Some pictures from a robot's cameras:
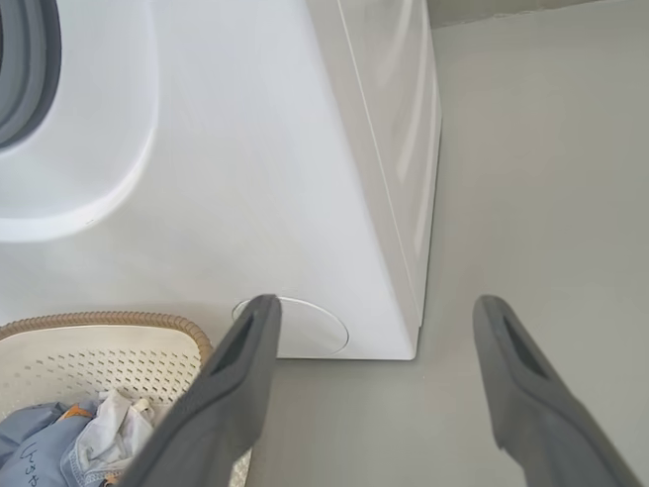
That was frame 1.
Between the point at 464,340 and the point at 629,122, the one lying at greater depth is the point at 629,122.
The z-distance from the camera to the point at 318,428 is 47 centimeters.
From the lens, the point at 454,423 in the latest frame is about 43 centimeters away.
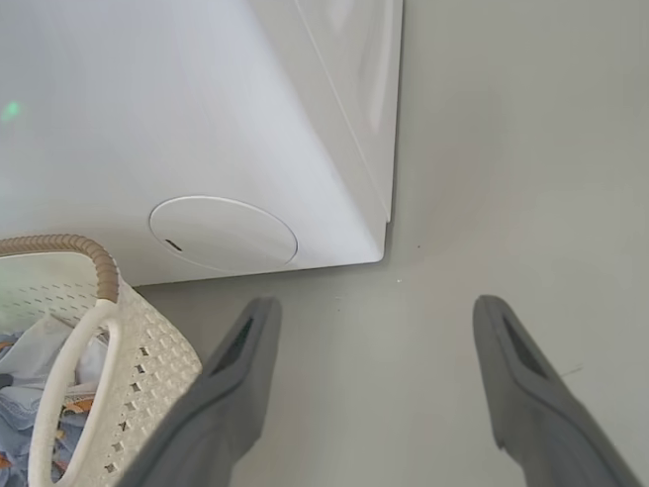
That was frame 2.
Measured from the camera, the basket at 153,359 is 33 centimeters away.
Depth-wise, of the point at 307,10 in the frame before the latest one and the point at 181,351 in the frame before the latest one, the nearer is the point at 307,10 in the frame before the latest one.
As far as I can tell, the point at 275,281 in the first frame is 40 centimeters from the camera.
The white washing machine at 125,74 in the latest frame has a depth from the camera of 24 centimeters.
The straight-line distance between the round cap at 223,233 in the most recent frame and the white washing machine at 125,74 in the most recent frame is 15 centimeters.
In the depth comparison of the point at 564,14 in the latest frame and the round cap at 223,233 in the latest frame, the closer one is the round cap at 223,233 in the latest frame.
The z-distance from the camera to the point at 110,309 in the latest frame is 29 centimeters.
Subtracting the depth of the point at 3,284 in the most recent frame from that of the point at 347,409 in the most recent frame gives -6 centimeters.
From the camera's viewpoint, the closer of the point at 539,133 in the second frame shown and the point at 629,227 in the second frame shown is the point at 629,227 in the second frame shown.
